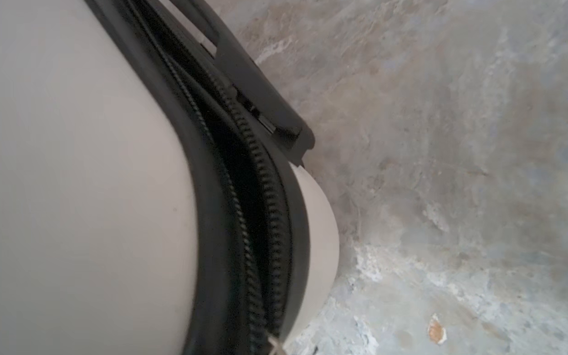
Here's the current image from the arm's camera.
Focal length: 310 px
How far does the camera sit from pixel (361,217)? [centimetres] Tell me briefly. Depth: 17.0 cm.
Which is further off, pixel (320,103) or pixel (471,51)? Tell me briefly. Pixel (320,103), I'd say.
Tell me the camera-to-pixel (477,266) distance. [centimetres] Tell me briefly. Roughly 14.2 cm.
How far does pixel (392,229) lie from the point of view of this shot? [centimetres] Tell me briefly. Roughly 16.1 cm.
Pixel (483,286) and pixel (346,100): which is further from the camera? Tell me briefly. Pixel (346,100) is more distant.
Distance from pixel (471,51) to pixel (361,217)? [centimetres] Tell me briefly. Roughly 9.4 cm.
